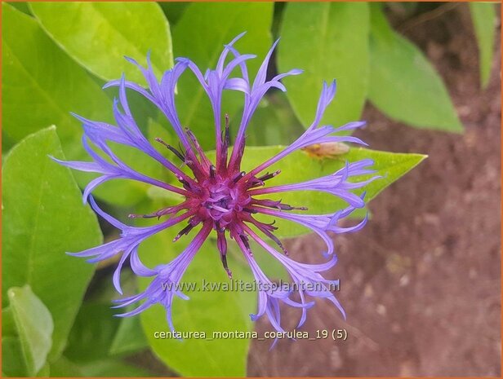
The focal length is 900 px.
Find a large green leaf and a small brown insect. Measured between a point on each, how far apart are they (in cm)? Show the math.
Large green leaf: at (319, 169), depth ≈ 19.5 cm
Small brown insect: at (327, 150), depth ≈ 19.2 cm
Offset across the image ≈ 0.4 cm
Depth offset = 19.5 - 19.2 = 0.3 cm
Distance = √(offset across the image² + depth offset²) = √(0.4² + 0.3²) = 0.5 cm
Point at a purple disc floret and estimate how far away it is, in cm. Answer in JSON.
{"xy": [220, 187], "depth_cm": 17.7}
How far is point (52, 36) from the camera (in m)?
0.198
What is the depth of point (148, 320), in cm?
21.1
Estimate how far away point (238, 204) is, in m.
0.177
